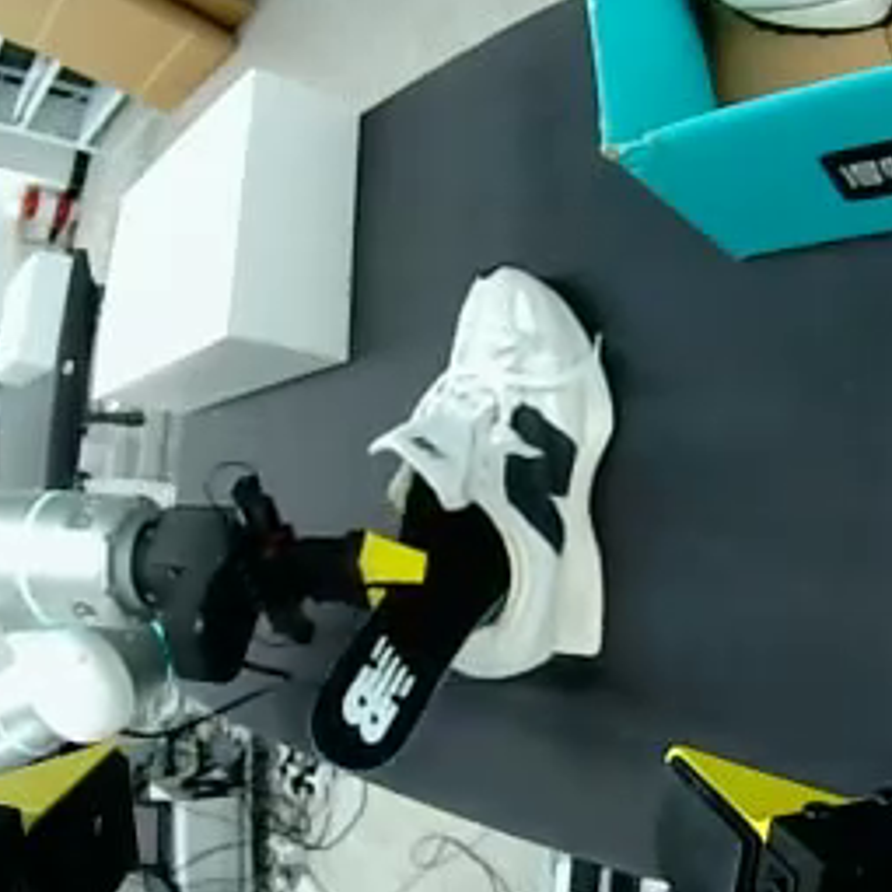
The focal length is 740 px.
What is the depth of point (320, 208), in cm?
71.2
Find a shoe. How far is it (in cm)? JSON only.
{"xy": [508, 435], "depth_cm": 46.4}
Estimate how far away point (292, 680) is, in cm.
76.5
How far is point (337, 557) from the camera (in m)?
0.450
